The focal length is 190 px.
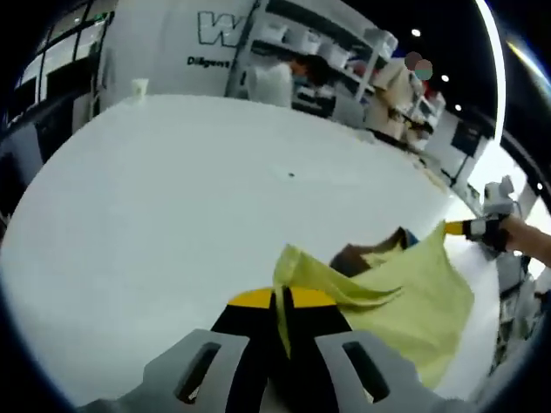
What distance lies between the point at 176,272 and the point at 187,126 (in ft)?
1.145

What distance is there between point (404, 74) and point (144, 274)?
1.752m

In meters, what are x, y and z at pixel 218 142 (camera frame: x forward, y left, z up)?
(0.331, 0.110, 0.123)

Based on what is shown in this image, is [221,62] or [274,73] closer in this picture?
[274,73]

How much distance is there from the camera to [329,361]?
0.044m

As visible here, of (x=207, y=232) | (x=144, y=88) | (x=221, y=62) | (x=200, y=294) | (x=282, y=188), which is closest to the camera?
(x=200, y=294)

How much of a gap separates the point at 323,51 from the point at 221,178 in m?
2.299

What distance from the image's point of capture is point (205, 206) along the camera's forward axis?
198 millimetres

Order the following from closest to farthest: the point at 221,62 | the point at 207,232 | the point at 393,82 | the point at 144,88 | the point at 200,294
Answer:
the point at 200,294 → the point at 207,232 → the point at 144,88 → the point at 393,82 → the point at 221,62

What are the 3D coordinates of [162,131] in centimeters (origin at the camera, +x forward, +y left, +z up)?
(32.0, 24.1, 16.0)

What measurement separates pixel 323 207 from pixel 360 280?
0.397 feet

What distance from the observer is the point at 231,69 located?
172.4 centimetres

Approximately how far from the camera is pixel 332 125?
33.53 inches

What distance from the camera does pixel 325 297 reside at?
9.1 cm

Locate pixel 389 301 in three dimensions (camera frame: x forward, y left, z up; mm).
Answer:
(146, -116, -98)

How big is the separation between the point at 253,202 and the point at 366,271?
155 mm

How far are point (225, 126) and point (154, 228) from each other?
0.332m

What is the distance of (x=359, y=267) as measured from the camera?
0.180 m

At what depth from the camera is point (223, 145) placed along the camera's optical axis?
12.93 inches

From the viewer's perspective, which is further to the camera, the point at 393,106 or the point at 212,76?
the point at 212,76

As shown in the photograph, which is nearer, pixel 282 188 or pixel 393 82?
pixel 282 188

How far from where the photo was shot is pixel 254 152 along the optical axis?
0.332m

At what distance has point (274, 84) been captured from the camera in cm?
105.6
